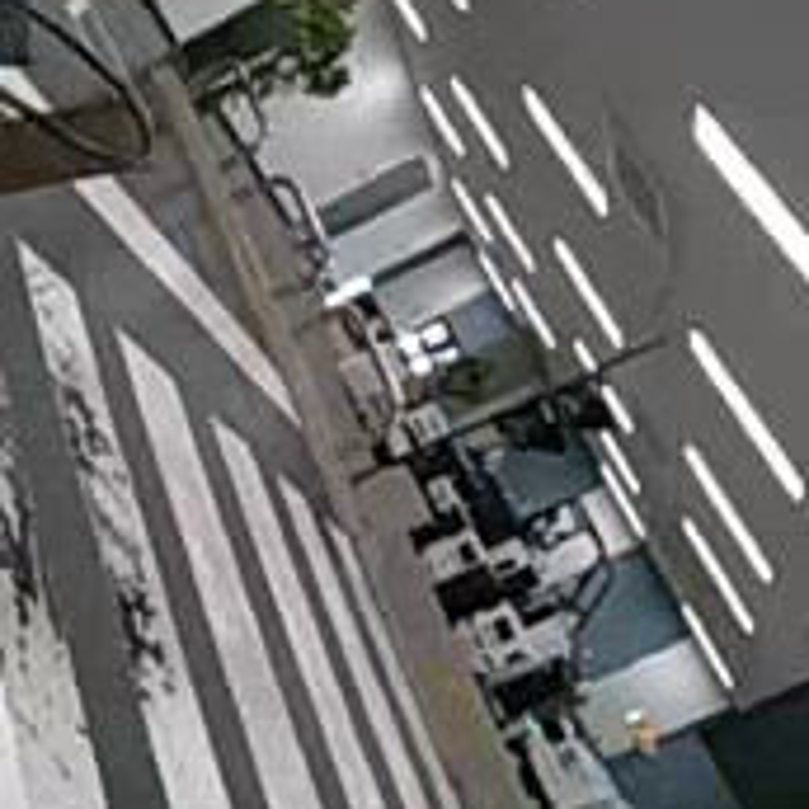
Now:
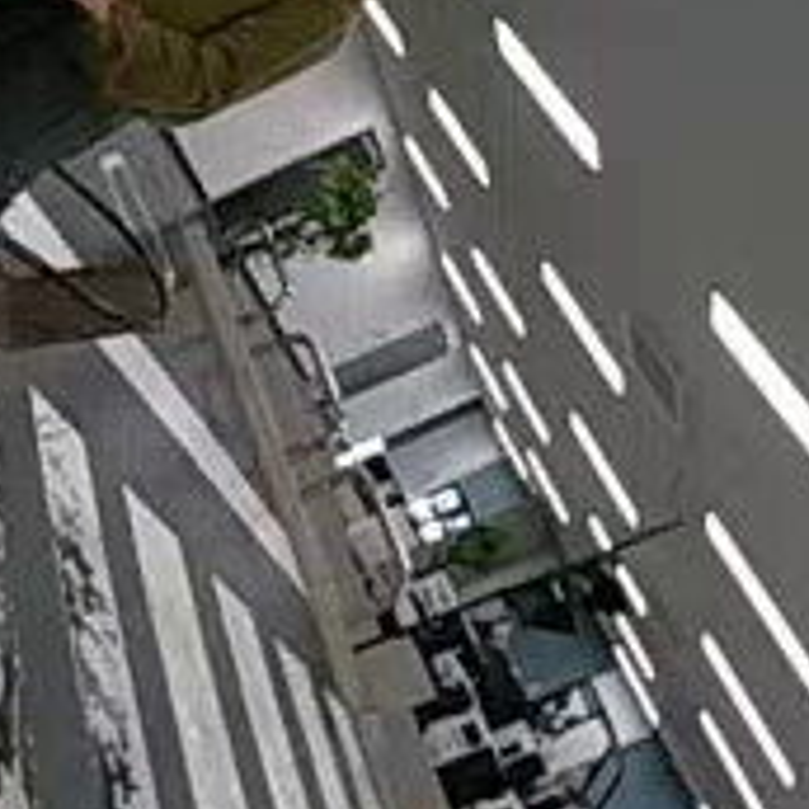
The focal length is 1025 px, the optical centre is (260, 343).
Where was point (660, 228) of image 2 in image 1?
[644, 42]
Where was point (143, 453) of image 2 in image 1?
[133, 299]
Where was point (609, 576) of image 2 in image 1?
[595, 396]
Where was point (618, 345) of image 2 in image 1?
[602, 168]
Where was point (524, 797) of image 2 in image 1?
[519, 606]
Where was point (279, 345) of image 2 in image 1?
[260, 189]
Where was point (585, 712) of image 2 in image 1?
[574, 527]
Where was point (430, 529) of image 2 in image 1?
[419, 362]
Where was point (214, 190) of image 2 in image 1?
[182, 33]
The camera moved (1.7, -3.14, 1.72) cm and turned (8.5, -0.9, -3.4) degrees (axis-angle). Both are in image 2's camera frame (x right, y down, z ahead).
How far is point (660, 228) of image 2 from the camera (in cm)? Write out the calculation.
In image 1: (644, 42)
Lens distortion: small
Without the rotation = (644, 42) rotated by (-8.5, 0.9, 3.4) degrees = (663, 223)
Shift in y = 223 - 228 = -5 px, too small to triangulate
Depth by eye ≈ 514.7 cm
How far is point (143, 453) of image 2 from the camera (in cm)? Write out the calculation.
In image 1: (133, 299)
Lens distortion: small
Without the rotation = (133, 299) rotated by (-8.5, 0.9, 3.4) degrees = (147, 444)
Shift in y = 444 - 453 = -9 px, too small to triangulate
Depth by eye ≈ 449.4 cm
